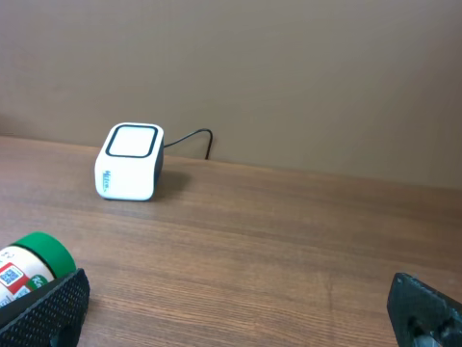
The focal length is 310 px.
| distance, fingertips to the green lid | 26.7 cm. |
